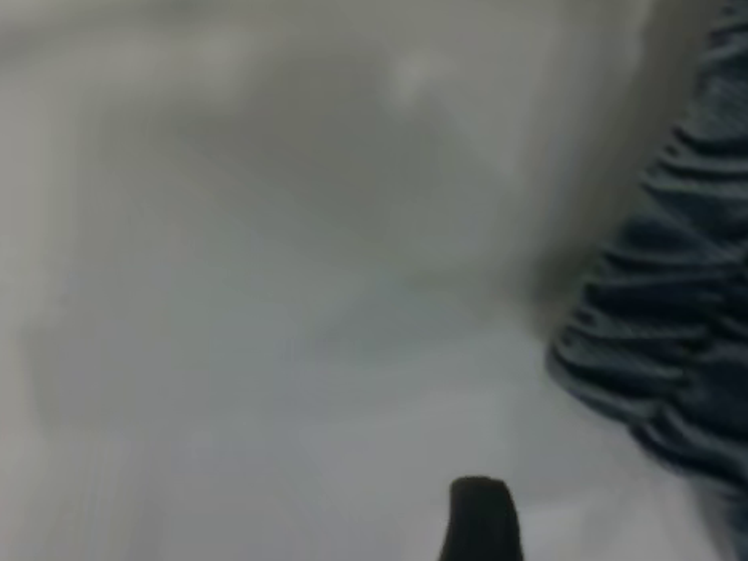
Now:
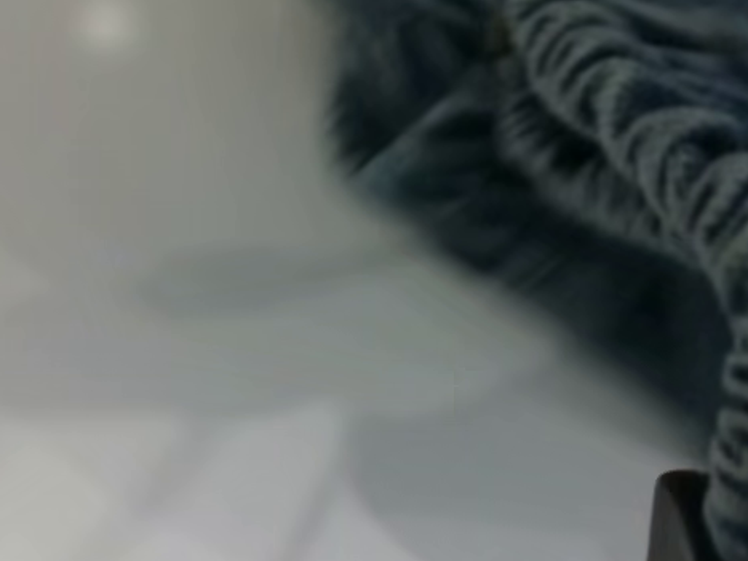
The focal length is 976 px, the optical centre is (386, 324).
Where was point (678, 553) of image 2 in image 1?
on the gripper
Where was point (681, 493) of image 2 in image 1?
on the gripper
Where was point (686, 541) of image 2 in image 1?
on the gripper
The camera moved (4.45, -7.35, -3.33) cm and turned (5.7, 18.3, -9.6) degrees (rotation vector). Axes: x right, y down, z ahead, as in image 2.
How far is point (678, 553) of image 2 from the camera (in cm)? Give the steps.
Match in image 1: it moves with the camera, so can't triangulate
Depth: about 11.4 cm
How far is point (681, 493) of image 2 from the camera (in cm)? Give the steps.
Match in image 1: it moves with the camera, so can't triangulate
Depth: about 12.2 cm
